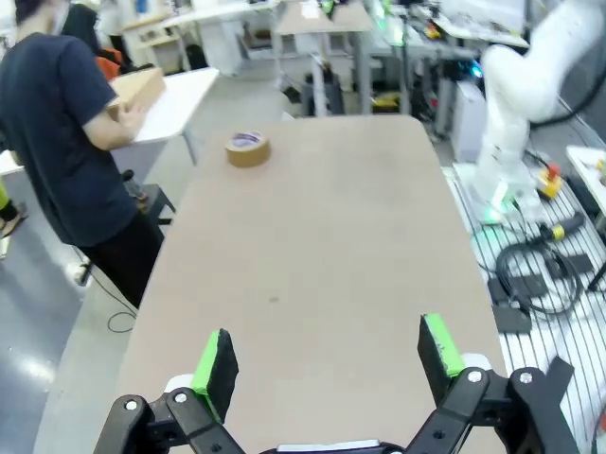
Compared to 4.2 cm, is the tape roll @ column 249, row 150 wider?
yes
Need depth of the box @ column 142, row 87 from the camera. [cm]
112.5 cm
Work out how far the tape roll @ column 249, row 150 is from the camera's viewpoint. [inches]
30.8 in
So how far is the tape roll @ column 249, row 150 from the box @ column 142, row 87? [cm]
69.2 cm
